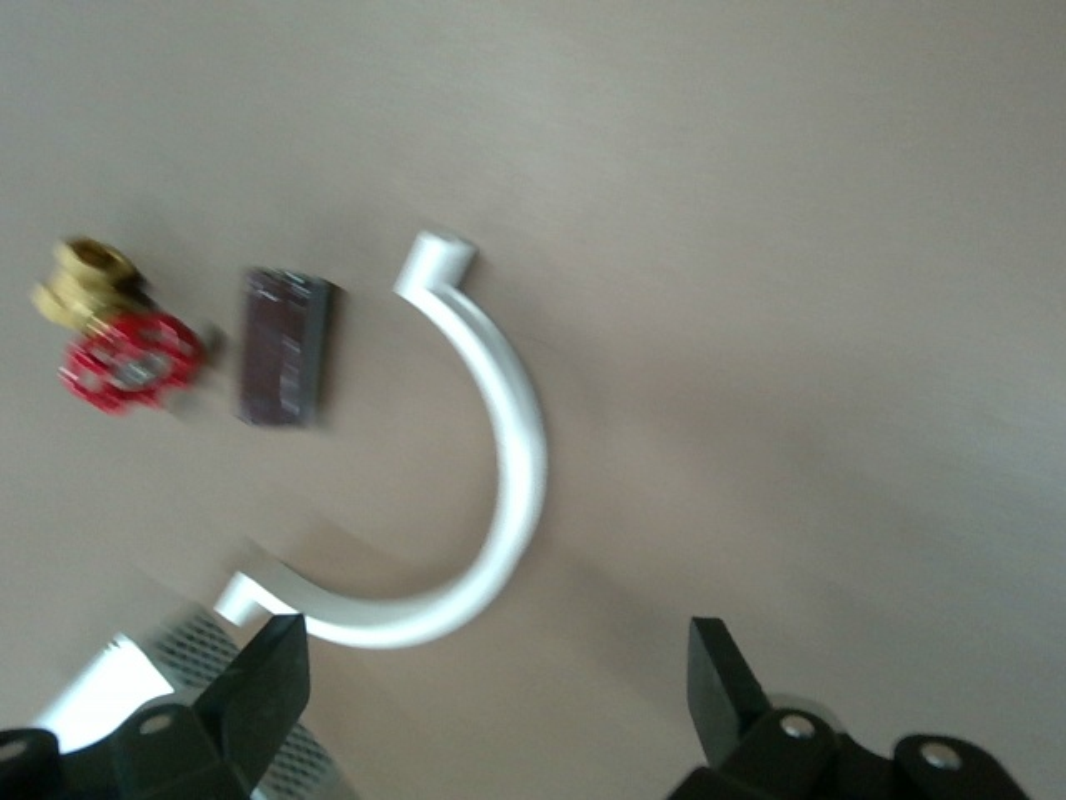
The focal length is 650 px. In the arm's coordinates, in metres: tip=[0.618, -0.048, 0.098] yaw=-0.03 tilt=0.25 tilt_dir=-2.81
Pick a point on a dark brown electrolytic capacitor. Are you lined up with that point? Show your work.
Dark brown electrolytic capacitor: pixel (287, 304)
Spot straight below the gripper: (572, 514)
Gap right in the picture: about -0.110 m
Gap up in the picture: about 0.087 m
Picture right, in the arm's axes = (cos(yaw), sin(yaw)) = (cos(-0.03), sin(-0.03)) = (1.000, -0.030)
Picture up, in the arm's axes = (-sin(yaw), cos(yaw)) = (0.030, 1.000)
Move = gap right * picture right + gap up * picture up = -0.110 * (1.000, -0.030) + 0.087 * (0.030, 1.000) = (-0.107, 0.090) m
Target = tip + move = (0.618, -0.048) + (-0.107, 0.090) = (0.511, 0.042) m
Distance to move = sqrt((-0.107)^2 + 0.090^2) = 0.140 m
Lined up (within 0.02 m)? 0.140 >= 0.02, so no
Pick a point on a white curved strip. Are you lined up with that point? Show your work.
White curved strip: pixel (264, 587)
Spot straight below the gripper: (572, 514)
Gap right in the picture: about -0.135 m
Gap up in the picture: about -0.037 m
Picture right, in the arm's axes = (cos(yaw), sin(yaw)) = (cos(-0.03), sin(-0.03)) = (1.000, -0.030)
Picture up, in the arm's axes = (-sin(yaw), cos(yaw)) = (0.030, 1.000)
Move = gap right * picture right + gap up * picture up = -0.135 * (1.000, -0.030) + (-0.037) * (0.030, 1.000) = (-0.136, -0.033) m
Target = tip + move = (0.618, -0.048) + (-0.136, -0.033) = (0.482, -0.081) m
Distance to move = sqrt((-0.136)^2 + (-0.033)^2) = 0.140 m
Lined up (within 0.02 m)? 0.140 >= 0.02, so no
